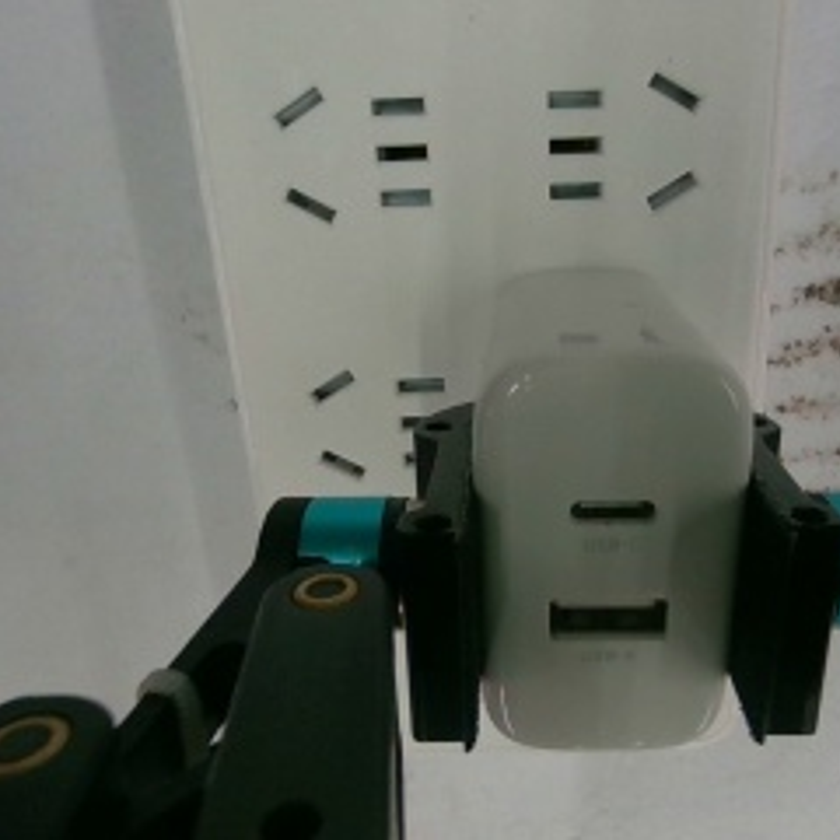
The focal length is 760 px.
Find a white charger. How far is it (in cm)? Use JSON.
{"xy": [610, 411], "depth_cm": 7.8}
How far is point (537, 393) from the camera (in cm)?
7.7
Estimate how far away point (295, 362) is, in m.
0.121
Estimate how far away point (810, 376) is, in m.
0.151
